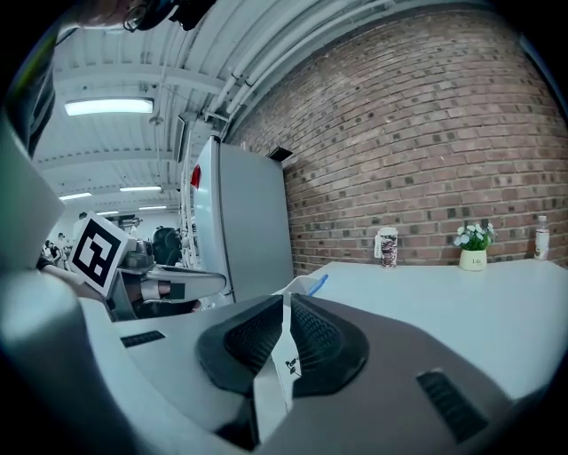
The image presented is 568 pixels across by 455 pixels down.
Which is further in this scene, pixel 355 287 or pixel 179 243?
pixel 179 243

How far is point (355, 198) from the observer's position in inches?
26.99

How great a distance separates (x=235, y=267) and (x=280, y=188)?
0.609 meters

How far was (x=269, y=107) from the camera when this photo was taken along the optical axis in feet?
3.654

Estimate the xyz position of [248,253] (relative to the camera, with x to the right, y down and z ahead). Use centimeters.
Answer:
(-19.7, 13.5, 73.3)

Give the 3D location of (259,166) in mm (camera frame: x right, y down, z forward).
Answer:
(-160, -412, 822)

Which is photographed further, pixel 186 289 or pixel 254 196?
pixel 254 196

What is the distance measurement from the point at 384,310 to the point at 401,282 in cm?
19.5

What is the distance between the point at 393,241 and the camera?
1.605 ft

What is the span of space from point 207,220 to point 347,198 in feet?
2.605

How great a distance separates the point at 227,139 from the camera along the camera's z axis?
185.9 cm

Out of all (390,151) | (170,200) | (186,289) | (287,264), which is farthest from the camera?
(170,200)

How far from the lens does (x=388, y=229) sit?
513 millimetres

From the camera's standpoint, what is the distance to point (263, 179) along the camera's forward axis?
837mm

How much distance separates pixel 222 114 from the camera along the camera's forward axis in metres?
1.394

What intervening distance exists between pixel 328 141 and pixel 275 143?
0.551 m

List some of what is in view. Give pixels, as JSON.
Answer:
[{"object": "scissors", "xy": [317, 283]}]

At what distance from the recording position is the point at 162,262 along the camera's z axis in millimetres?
971
